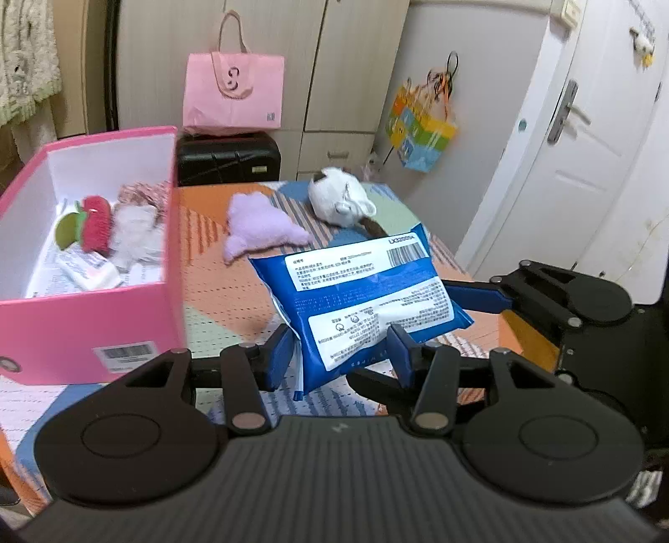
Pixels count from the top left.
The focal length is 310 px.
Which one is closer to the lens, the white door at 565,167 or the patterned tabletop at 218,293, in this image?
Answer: patterned tabletop
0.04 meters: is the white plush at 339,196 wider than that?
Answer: yes
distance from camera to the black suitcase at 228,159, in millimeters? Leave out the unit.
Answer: 858
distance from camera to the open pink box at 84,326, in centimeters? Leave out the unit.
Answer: 14.5
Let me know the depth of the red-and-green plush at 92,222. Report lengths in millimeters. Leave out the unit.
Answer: 248
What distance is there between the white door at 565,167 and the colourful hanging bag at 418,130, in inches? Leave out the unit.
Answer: 21.0
